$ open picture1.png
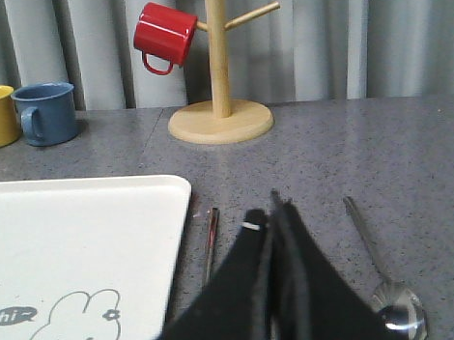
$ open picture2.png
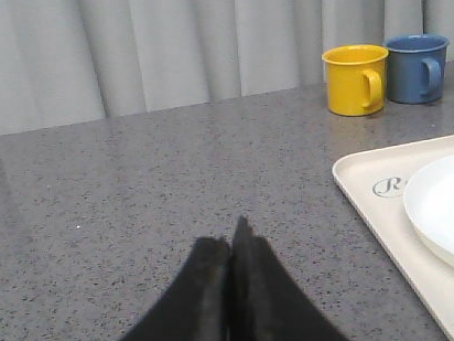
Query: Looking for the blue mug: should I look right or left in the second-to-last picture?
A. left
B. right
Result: A
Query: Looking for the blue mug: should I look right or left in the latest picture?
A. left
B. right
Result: B
